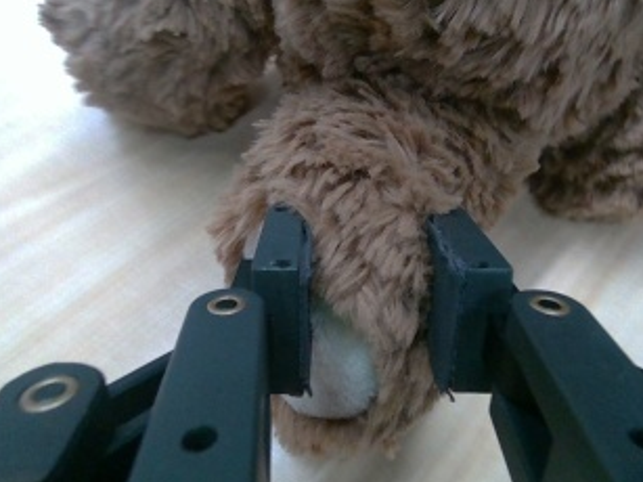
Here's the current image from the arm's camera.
**Question:** Guess how far the point at (78, 214) is from the lens. Tell me briefly.
**Answer:** It's about 16.9 cm away.

**Question:** Guess how far the point at (497, 281) is from the lens. Tell me briefly.
**Answer:** It's about 7.9 cm away.

**Question:** Guess how far the point at (541, 302) is from the lens. Tell me briefly.
**Answer:** It's about 7.4 cm away.

**Question:** Guess how far the point at (512, 38) is from the lens. Tell me briefly.
**Answer:** It's about 11.1 cm away.

**Question:** Guess how far the point at (453, 107) is from the lens. Tell me briefly.
**Answer:** It's about 11.7 cm away.

**Question:** Guess how far the point at (179, 160) is from the lens. Tell me briefly.
**Answer:** It's about 18.1 cm away.

